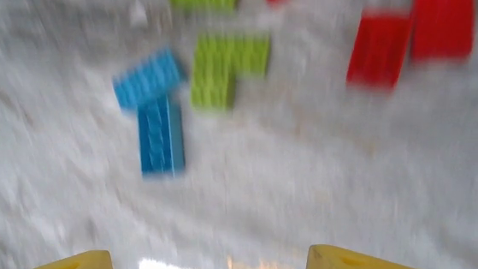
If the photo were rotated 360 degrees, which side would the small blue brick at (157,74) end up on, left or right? left
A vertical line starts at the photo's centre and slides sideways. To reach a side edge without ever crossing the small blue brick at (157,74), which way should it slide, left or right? right
